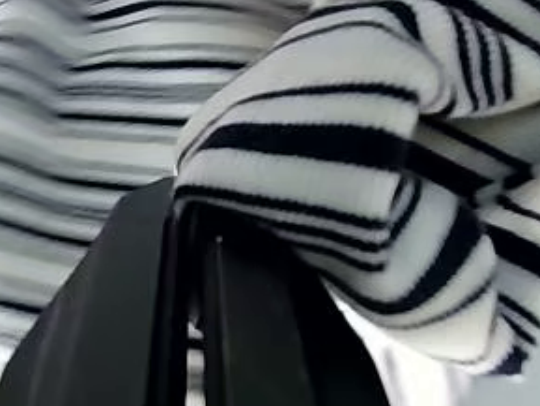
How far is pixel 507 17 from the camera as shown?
98 millimetres

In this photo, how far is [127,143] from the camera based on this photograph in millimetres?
146

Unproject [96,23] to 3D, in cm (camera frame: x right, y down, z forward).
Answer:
(-5.2, -5.4, 16.3)

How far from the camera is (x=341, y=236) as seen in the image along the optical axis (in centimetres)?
7.1

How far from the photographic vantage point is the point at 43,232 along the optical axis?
138mm

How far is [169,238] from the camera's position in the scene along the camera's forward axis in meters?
0.068

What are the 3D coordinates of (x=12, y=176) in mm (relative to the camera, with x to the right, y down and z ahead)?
(-68, -7, 143)

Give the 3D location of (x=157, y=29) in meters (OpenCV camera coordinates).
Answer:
(-0.032, -0.050, 0.157)

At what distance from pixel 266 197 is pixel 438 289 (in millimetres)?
26

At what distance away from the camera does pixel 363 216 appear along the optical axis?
0.228ft

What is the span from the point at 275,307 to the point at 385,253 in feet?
0.056

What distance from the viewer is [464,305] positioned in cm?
8.1

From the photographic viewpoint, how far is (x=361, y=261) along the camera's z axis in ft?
0.238

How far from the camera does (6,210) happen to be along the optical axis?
0.140 m
